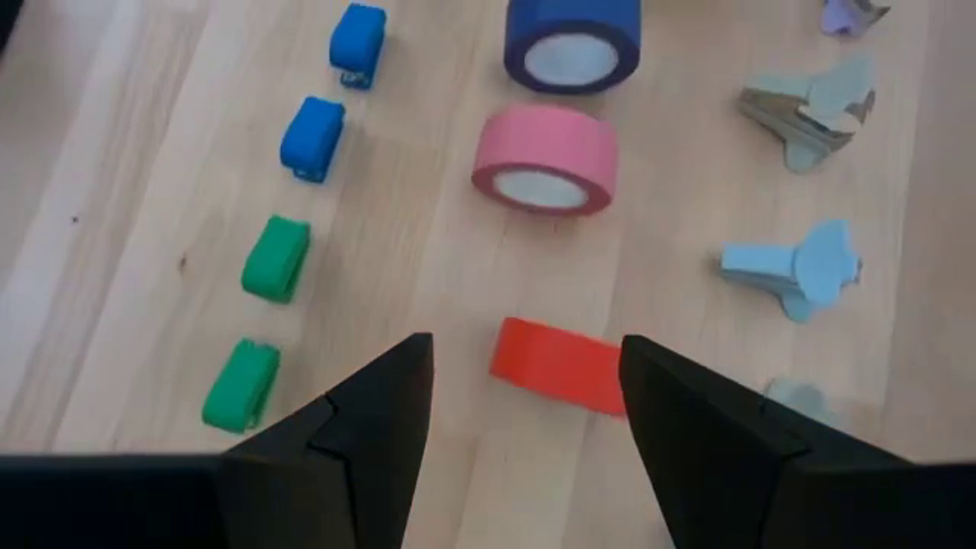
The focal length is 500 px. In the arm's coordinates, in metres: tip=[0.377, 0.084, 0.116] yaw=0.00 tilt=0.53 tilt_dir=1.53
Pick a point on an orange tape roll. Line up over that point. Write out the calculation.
Orange tape roll: pixel (551, 360)
Spot straight below the gripper: (509, 359)
Offset right in the image ≈ 0.015 m
Offset up in the image ≈ -0.001 m
Image right, in the arm's axes = (cos(yaw), sin(yaw)) = (cos(0.00), sin(0.00)) = (1.000, 0.000)
Image up, in the arm's axes = (-sin(yaw), cos(yaw)) = (0.000, 1.000)
Move = offset right × image right + offset up × image up = 0.015 × (1.000, 0.000) + (-0.001) × (0.000, 1.000) = (0.015, -0.001) m
Target = tip + move = (0.377, 0.084) + (0.015, -0.001) = (0.392, 0.083) m
Length of the move = √(0.015² + (-0.001)²) = 0.015 m
Lined up before moving (within 0.02 m)? 0.015 < 0.02, so yes
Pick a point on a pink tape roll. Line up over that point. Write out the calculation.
Pink tape roll: pixel (546, 147)
Spot straight below the gripper: (509, 359)
Offset right in the image ≈ 0.014 m
Offset up in the image ≈ 0.078 m
Image right, in the arm's axes = (cos(yaw), sin(yaw)) = (cos(0.00), sin(0.00)) = (1.000, 0.000)
Image up, in the arm's axes = (-sin(yaw), cos(yaw)) = (0.000, 1.000)
Move = offset right × image right + offset up × image up = 0.014 × (1.000, 0.000) + 0.078 × (0.000, 1.000) = (0.014, 0.078) m
Target = tip + move = (0.377, 0.084) + (0.014, 0.078) = (0.391, 0.162) m
Length of the move = √(0.014² + 0.078²) = 0.079 m
Lined up before moving (within 0.02 m)? 0.079 ≥ 0.02, so no
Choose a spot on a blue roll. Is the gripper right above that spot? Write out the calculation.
Blue roll: pixel (571, 37)
Spot straight below the gripper: (509, 359)
Offset right in the image ≈ 0.028 m
Offset up in the image ≈ 0.134 m
Image right, in the arm's axes = (cos(yaw), sin(yaw)) = (cos(0.00), sin(0.00)) = (1.000, 0.000)
Image up, in the arm's axes = (-sin(yaw), cos(yaw)) = (0.000, 1.000)
Move = offset right × image right + offset up × image up = 0.028 × (1.000, 0.000) + 0.134 × (0.000, 1.000) = (0.028, 0.134) m
Target = tip + move = (0.377, 0.084) + (0.028, 0.134) = (0.405, 0.218) m
Length of the move = √(0.028² + 0.134²) = 0.137 m
Lined up (within 0.02 m)? 0.137 ≥ 0.02, so no
